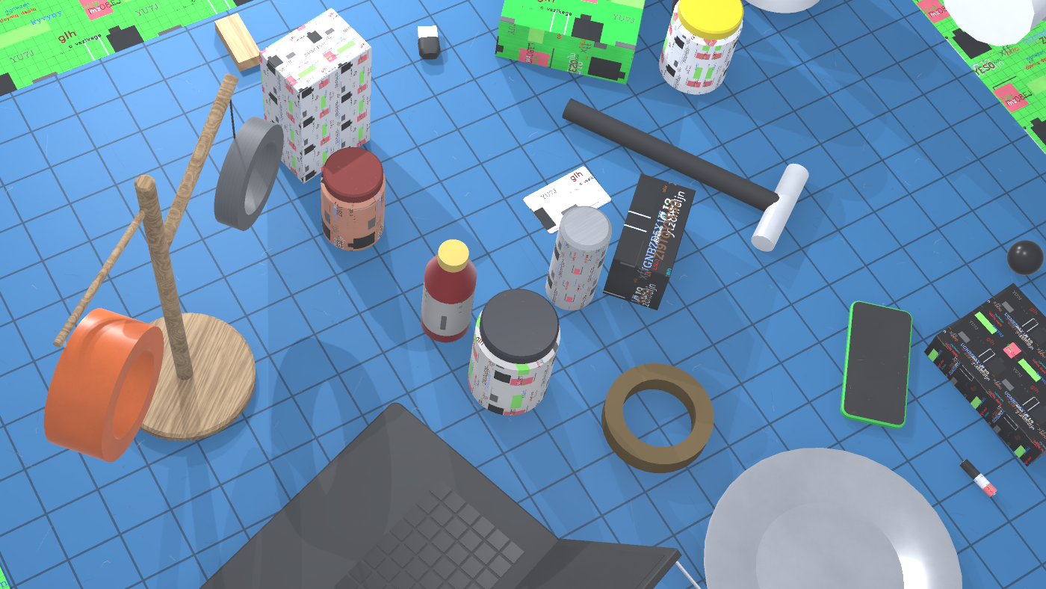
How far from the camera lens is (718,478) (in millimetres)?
1545

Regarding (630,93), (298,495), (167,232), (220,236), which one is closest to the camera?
(167,232)

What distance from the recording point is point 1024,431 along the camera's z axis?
156.2 centimetres

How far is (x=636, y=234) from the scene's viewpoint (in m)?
1.590

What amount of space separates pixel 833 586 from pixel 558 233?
44.4 centimetres

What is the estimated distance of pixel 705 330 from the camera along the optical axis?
162.8cm

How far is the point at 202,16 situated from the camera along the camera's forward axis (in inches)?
104.60

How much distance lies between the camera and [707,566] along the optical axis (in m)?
1.480

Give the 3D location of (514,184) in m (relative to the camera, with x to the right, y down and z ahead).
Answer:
(-0.010, -0.123, 1.694)

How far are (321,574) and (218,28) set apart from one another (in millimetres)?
662

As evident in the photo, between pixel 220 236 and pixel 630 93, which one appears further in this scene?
pixel 630 93

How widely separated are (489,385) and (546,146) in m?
0.344

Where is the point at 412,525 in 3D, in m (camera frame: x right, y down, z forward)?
(-0.107, 0.225, 1.474)

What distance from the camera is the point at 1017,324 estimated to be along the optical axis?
1.624 m

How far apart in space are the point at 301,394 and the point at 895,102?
31.22 inches

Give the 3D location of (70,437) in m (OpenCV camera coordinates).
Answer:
(-0.353, 0.112, 1.179)

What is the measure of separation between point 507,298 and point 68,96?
58.5cm

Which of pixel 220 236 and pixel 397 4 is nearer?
pixel 220 236

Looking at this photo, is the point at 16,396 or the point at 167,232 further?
the point at 16,396

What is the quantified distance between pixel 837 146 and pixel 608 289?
35.1cm

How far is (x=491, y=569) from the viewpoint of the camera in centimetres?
146.1

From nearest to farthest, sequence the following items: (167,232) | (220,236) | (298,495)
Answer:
(167,232), (298,495), (220,236)

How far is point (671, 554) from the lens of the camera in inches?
51.31
